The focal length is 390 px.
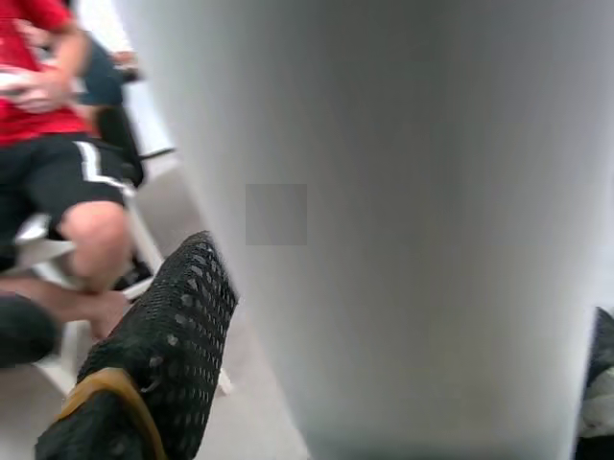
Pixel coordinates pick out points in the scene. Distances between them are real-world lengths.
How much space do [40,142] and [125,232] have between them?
29.4 centimetres

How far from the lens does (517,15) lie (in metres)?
0.095

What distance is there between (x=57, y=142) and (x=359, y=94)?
0.986 metres

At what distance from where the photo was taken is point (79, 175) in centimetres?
84.7

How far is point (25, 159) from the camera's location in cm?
86.4

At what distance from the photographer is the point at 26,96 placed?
898mm

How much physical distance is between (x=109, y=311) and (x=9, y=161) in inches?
16.33

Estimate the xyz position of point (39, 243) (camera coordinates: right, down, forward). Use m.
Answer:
(-0.594, 0.039, 0.851)

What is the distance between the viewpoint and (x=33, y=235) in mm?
841

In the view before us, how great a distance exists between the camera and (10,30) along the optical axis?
88.9cm

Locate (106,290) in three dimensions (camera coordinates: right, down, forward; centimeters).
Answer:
(-51.1, 16.4, 97.8)

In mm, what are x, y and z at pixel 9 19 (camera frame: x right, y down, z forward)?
(-684, -472, 886)

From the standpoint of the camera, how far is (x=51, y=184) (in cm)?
84.2

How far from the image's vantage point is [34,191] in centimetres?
85.1

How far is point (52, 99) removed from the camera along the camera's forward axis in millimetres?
922
